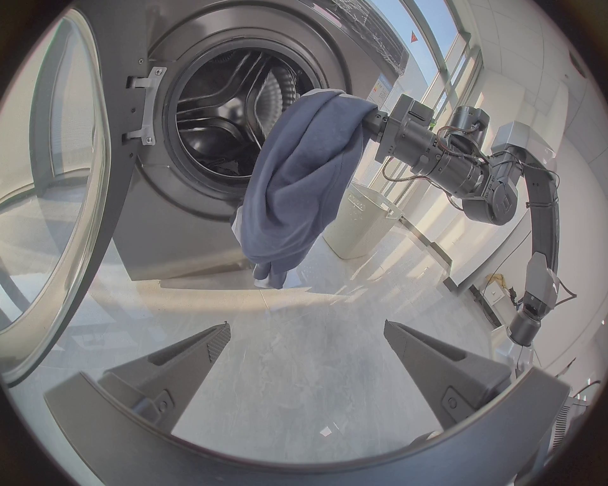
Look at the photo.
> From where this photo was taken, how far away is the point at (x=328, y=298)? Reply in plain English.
Roughly 25.3 inches from the viewpoint.
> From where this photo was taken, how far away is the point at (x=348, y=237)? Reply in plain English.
Roughly 32.0 inches from the viewpoint.
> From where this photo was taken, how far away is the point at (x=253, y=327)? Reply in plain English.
Roughly 17.3 inches from the viewpoint.
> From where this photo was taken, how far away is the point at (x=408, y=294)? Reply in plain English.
Roughly 36.2 inches from the viewpoint.
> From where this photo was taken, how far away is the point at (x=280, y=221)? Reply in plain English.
Roughly 7.8 inches from the viewpoint.
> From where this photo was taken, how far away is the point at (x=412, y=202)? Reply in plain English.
Roughly 82.0 inches from the viewpoint.
